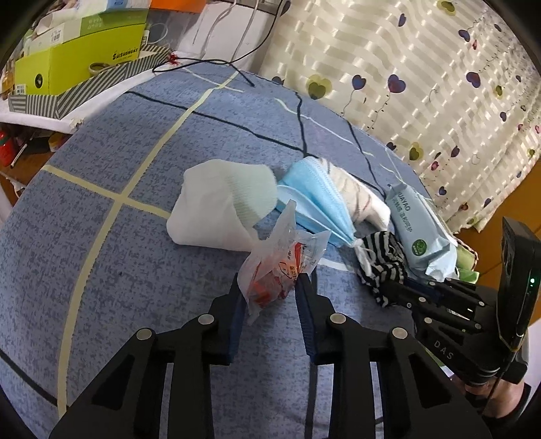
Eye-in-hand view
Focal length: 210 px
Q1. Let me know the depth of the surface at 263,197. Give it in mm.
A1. The surface at 263,197 sits about 130 mm away.

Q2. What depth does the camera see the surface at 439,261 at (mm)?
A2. Close to 207 mm.

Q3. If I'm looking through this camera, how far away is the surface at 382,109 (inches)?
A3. It's roughly 21.5 in from the lens.

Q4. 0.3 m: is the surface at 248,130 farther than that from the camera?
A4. no

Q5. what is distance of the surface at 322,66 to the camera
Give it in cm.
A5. Looks like 41.9 cm.

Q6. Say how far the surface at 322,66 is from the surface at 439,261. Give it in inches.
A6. approx 20.7 in

